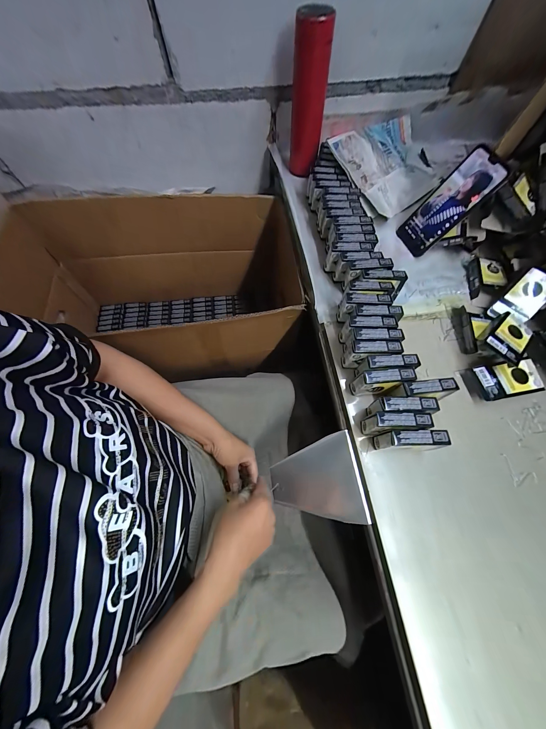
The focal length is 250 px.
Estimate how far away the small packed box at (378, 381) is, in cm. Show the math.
Edge pixels: (349, 384), (416, 378)
Real span across the line of sight: about 9.7 cm
Span in pixels = sqrt((416 - 349)^2 + (384 - 378)^2) = 67 px
Depth = focal length * real span / span in pixels = 250 * 9.7 / 67 = 36.2 cm
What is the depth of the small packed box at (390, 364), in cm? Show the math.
Edge pixels: (354, 370), (420, 363)
Real span across the line of sight: about 9.8 cm
Span in pixels = sqrt((420 - 354)^2 + (370 - 363)^2) = 66 px
Depth = focal length * real span / span in pixels = 250 * 9.8 / 66 = 37.1 cm
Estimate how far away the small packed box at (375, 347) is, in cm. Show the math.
Edge pixels: (341, 361), (400, 342)
Real span across the line of sight: about 9.5 cm
Span in pixels = sqrt((400 - 341)^2 + (361 - 342)^2) = 62 px
Depth = focal length * real span / span in pixels = 250 * 9.5 / 62 = 38.3 cm
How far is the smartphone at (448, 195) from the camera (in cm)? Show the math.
Edge pixels: (498, 157), (406, 248)
Real span across the line of sight: about 23.7 cm
Span in pixels = sqrt((498 - 406)^2 + (248 - 157)^2) = 129 px
Depth = focal length * real span / span in pixels = 250 * 23.7 / 129 = 45.9 cm
